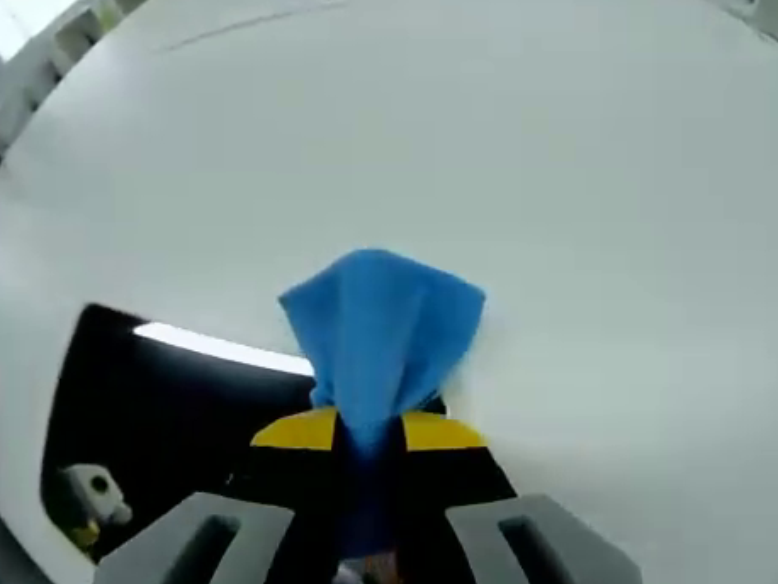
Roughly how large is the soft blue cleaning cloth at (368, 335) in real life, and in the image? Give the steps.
Actual size ≈ 5.6 cm
Edges: (314, 388), (436, 270)
Apparent size = sqrt((436 - 314)^2 + (388 - 270)^2) = 170 px
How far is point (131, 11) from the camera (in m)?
2.436
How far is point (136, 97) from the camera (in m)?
0.335
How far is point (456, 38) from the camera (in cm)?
24.8
